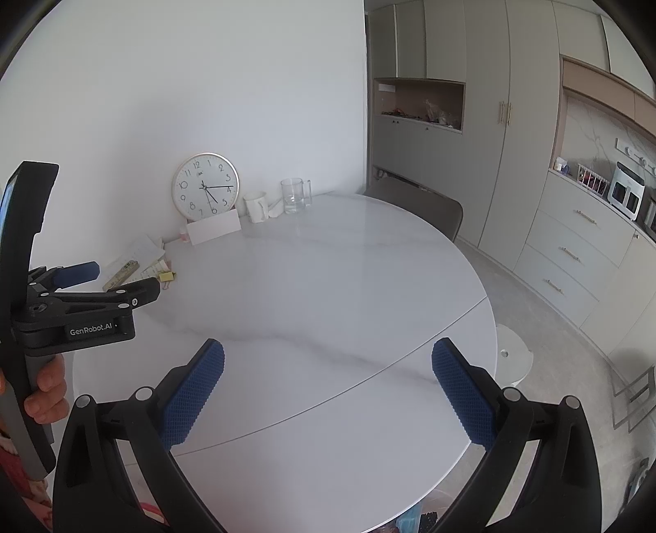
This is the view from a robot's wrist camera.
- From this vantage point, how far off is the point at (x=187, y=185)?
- 766 mm from the camera.
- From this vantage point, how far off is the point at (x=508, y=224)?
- 1588 mm from the camera.
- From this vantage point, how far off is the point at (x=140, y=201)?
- 709 mm from the camera.
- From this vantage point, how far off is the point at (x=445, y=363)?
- 99 mm from the camera.
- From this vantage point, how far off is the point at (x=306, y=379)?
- 438 mm from the camera.
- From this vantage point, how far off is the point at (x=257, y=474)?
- 295 mm from the camera.
